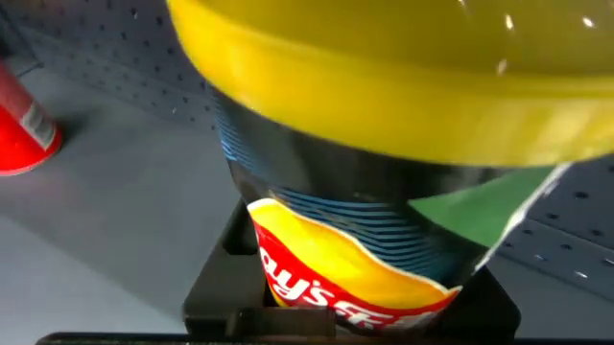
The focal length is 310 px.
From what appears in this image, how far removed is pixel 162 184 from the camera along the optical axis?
28.1 centimetres

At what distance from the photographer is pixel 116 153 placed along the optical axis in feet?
0.981

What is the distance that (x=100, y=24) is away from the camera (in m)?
0.292

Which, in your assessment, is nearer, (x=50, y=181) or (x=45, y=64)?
(x=50, y=181)

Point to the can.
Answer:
[384,211]

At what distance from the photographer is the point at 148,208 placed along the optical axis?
26.5cm

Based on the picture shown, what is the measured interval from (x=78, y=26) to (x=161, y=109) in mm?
108

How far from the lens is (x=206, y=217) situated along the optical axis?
0.864ft

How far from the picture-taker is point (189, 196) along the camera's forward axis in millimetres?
275

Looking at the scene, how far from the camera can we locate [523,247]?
24.8 centimetres

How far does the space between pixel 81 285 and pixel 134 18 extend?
22.0 centimetres

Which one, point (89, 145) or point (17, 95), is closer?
point (17, 95)

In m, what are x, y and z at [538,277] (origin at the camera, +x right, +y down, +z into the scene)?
(0.182, 0.080, 0.251)

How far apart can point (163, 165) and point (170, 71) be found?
0.088 meters

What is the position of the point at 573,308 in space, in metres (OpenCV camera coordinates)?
(0.197, 0.098, 0.237)

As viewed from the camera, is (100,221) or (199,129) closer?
(100,221)

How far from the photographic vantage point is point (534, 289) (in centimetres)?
24.4

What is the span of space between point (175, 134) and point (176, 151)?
2.4 cm
